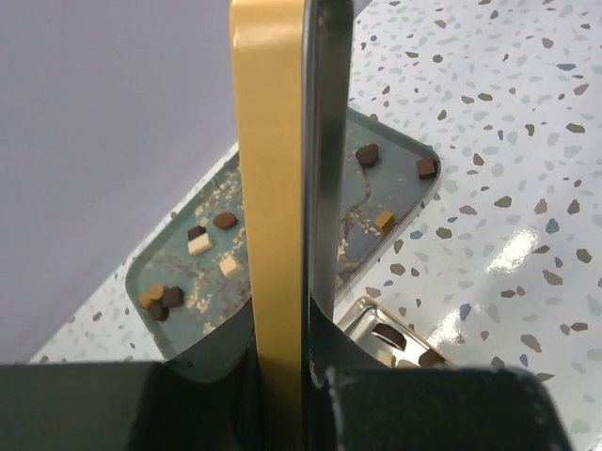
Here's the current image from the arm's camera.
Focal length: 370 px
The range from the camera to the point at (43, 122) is 46.2 centimetres.
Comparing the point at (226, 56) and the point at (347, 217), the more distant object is the point at (226, 56).
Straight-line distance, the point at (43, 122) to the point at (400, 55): 53.2 centimetres.
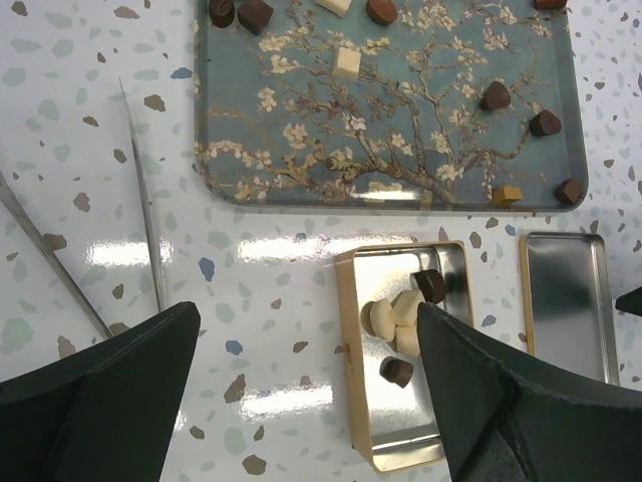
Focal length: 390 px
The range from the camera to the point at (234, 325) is 34.8 centimetres.
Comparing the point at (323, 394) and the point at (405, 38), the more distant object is the point at (405, 38).
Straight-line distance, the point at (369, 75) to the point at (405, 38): 6.8 centimetres.
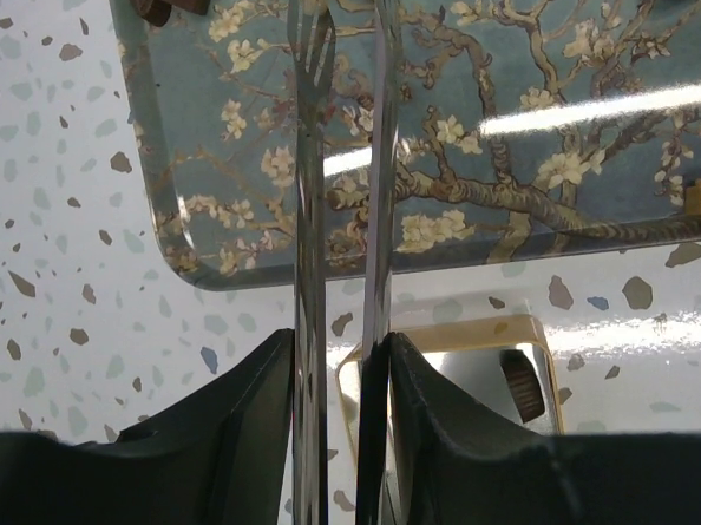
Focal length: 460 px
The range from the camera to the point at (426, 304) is 28.6 centimetres.
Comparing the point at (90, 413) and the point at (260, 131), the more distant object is the point at (90, 413).
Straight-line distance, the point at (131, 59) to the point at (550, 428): 35.6 centimetres.
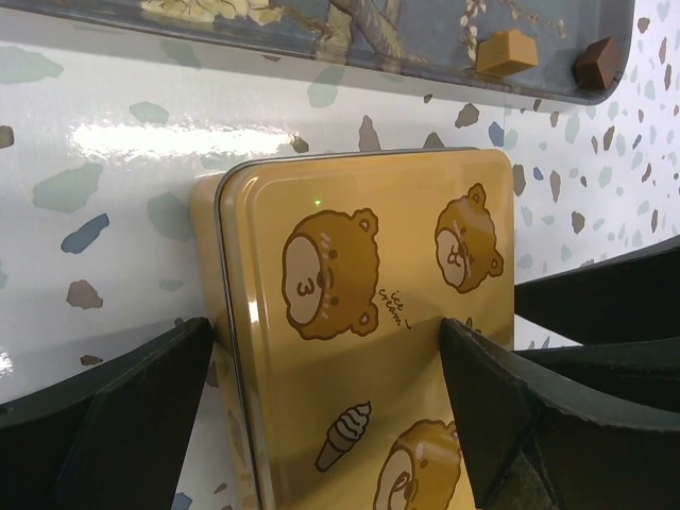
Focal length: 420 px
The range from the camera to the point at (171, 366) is 11.3 centimetres.
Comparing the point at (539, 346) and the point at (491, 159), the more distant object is the point at (539, 346).
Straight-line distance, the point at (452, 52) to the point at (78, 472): 21.2 centimetres.
